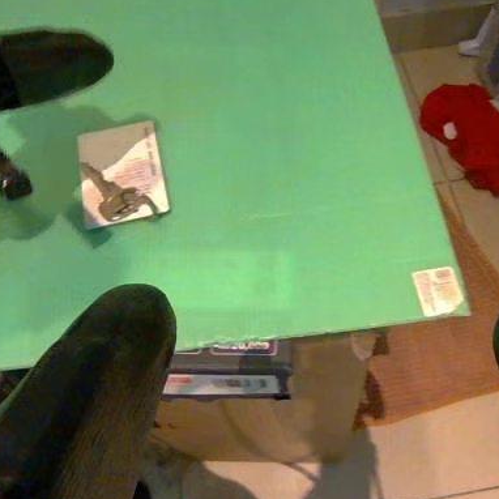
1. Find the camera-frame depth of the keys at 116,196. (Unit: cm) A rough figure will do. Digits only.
32
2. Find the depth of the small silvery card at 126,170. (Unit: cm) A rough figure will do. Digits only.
33
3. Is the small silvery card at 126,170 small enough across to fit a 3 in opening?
Yes
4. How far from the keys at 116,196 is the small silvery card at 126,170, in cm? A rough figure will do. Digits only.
2
